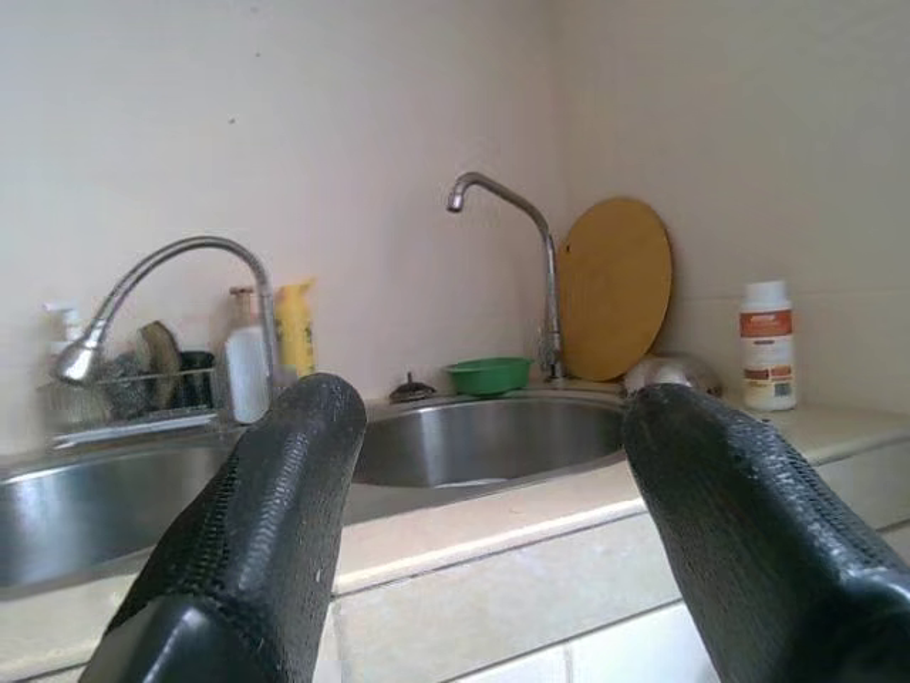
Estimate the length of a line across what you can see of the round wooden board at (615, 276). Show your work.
Physical span ≈ 27.8 cm
Edge pixels: (611, 200), (621, 374)
Span in pixels = √((621 - 611)² + (374 - 200)²) = 174 px
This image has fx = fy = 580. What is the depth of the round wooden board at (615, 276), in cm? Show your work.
Depth = focal length · physical span / span in pixels = 580 · 27.8 / 174 = 92.7 cm
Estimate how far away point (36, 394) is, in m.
0.775
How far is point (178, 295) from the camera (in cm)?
82.9
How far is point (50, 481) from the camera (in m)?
0.673
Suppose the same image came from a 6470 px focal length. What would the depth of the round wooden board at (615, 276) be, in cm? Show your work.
Depth = focal length · physical span / span in pixels = 6470 · 27.8 / 174 = 1033.7 cm
